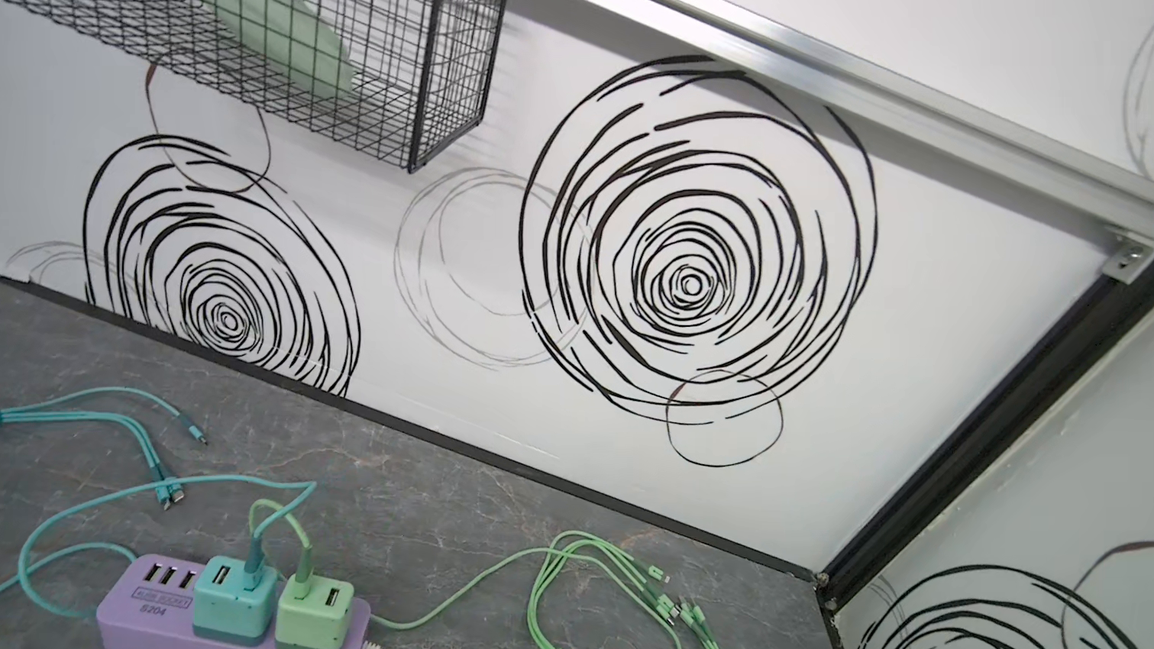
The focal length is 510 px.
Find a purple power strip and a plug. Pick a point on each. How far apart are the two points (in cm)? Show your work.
Purple power strip: at (146, 613), depth ≈ 32.2 cm
Plug: at (232, 594), depth ≈ 30.2 cm
Difference in the image plane ≈ 7.0 cm
Depth difference = 32.2 - 30.2 = 2.0 cm
Straight-line distance = √(difference in the image plane² + depth difference²) = √(7.0² + 2.0²) = 7.3 cm
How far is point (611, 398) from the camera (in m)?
0.558
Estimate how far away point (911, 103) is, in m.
0.360
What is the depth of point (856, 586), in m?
0.597
